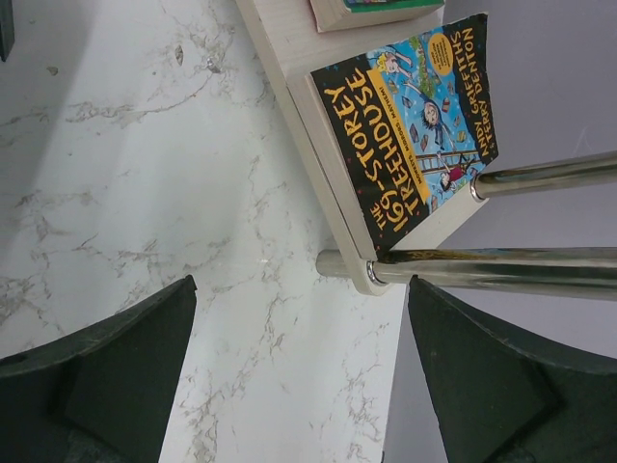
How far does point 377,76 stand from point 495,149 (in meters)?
0.17

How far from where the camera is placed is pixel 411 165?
0.28 m

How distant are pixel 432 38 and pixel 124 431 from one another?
1.044 feet

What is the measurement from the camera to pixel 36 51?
21.8cm

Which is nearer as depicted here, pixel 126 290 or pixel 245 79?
pixel 126 290

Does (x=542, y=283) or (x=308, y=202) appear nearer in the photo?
(x=542, y=283)

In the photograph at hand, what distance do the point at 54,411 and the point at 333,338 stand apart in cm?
28.9

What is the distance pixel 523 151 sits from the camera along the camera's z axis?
1.330 feet

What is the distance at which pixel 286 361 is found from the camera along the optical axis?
0.31m

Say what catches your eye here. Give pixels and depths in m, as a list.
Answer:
- marble table [145,145]: 0.251 m
- chrome shelf leg [502,265]: 0.198 m

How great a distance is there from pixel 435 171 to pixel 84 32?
0.26 meters

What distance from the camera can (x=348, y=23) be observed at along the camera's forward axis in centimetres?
25.2

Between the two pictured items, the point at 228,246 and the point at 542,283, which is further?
the point at 228,246

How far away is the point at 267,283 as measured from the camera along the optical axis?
30.2 cm

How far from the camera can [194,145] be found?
271mm

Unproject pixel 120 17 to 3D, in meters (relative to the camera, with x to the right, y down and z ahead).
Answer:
(-0.122, -0.141, 0.245)

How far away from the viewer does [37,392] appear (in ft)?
0.20

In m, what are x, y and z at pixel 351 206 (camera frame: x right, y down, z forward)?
(0.030, -0.017, 0.252)
